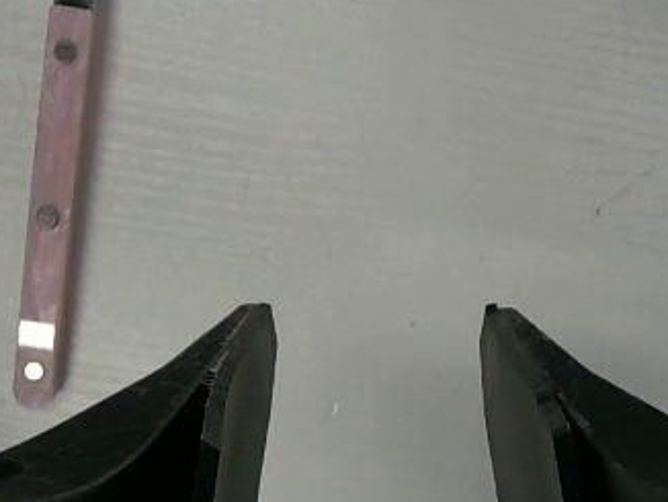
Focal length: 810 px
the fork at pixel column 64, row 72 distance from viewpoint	0.222 m
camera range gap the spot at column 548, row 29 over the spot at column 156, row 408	0.123 m
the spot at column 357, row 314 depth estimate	0.236 m
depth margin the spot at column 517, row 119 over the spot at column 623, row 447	0.144 m
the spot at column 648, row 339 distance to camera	0.234 m
